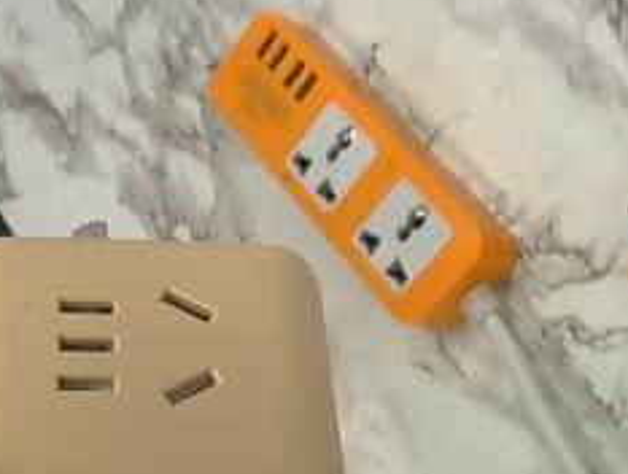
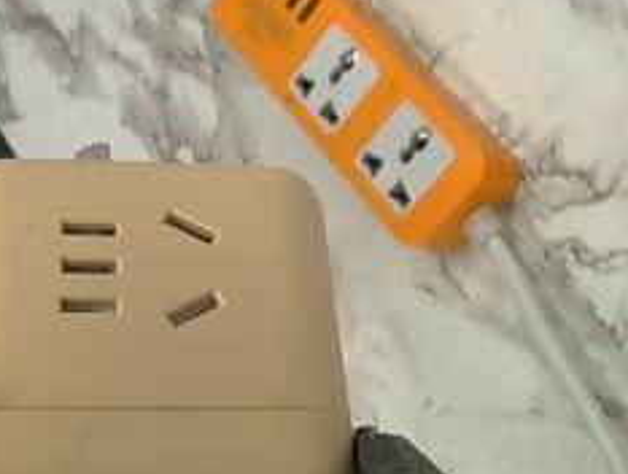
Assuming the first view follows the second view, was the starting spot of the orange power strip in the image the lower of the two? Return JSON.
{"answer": "no"}

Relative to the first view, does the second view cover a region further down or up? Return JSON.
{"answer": "down"}

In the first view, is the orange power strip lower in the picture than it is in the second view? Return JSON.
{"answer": "yes"}

